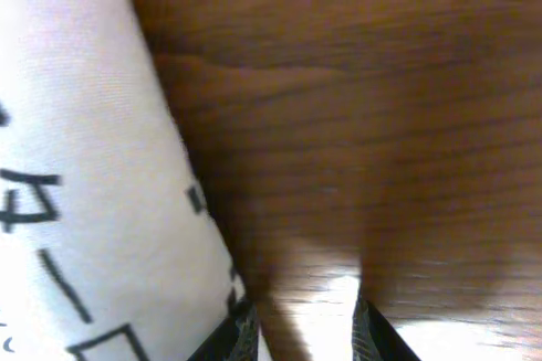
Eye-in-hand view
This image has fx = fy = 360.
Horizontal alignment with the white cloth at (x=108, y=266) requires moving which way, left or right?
Left
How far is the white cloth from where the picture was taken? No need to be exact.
About 7cm
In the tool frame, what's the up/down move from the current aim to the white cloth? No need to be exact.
Up 3cm
